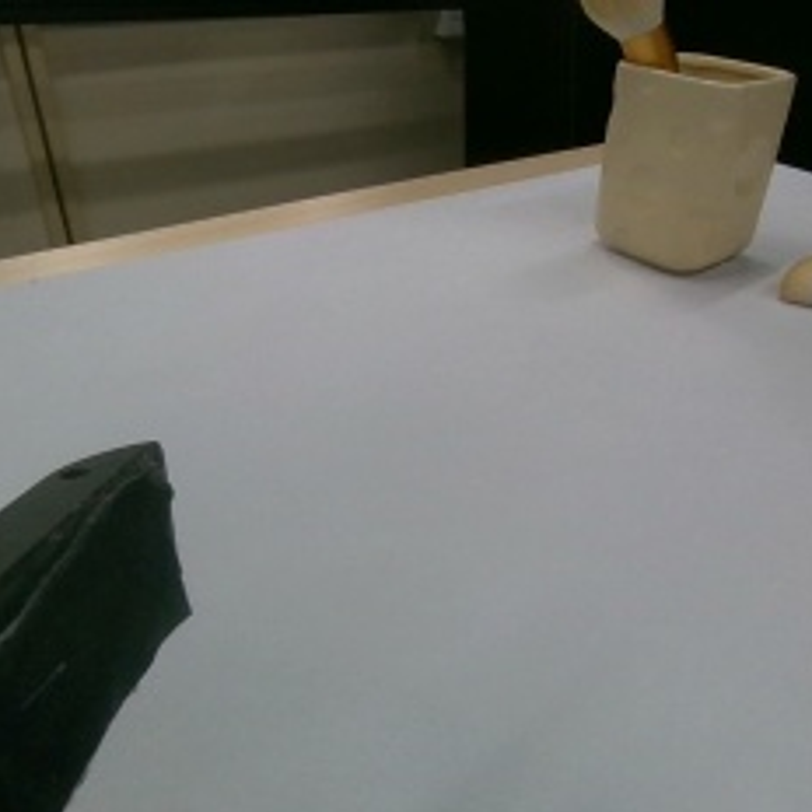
Q: I'd like to know the width of the cup. [cm] Round it.
A: About 10 cm.
Q: From this vantage point, how far off is the cup? [cm] Round it.
A: About 40 cm.
Q: What is the true length of the cup, not its size in pixels? [cm] Round it.
A: About 14 cm.
